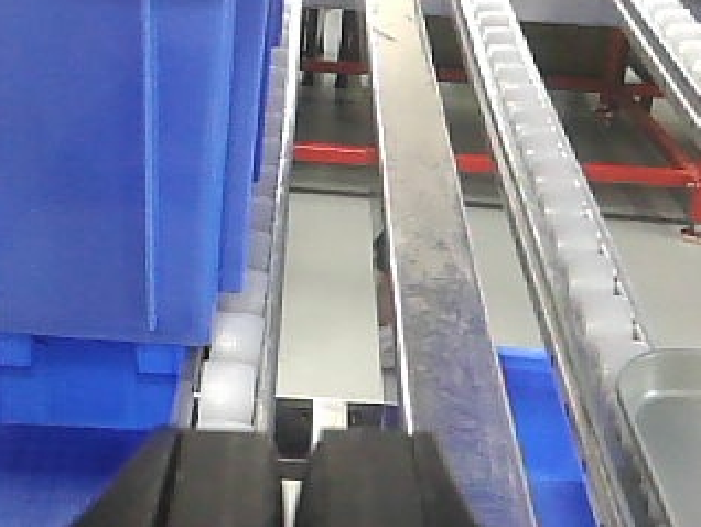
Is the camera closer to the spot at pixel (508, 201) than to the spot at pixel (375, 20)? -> Yes
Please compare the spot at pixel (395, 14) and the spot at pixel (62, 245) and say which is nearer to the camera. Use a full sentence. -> Between the spot at pixel (395, 14) and the spot at pixel (62, 245), the one closer to the camera is the spot at pixel (62, 245).
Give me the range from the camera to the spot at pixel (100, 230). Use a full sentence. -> The spot at pixel (100, 230) appears at a camera distance of 403 mm.
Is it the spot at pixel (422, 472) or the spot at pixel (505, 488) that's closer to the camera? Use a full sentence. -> Looking at the spot at pixel (422, 472) and the spot at pixel (505, 488), what sits nearer the lens is the spot at pixel (422, 472).
